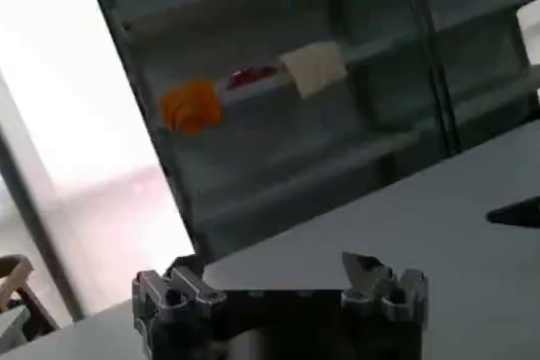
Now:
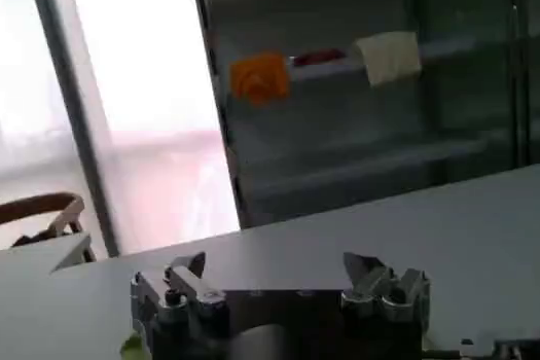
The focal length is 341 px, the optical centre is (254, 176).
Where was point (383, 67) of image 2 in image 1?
[311, 78]
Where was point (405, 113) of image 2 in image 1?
[344, 116]
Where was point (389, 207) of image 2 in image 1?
[328, 223]
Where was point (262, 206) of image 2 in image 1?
[220, 234]
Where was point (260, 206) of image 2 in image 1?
[217, 234]
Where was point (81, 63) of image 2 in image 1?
[6, 116]
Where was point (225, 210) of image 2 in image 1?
[186, 241]
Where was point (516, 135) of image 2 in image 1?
[444, 123]
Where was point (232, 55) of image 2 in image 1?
[165, 85]
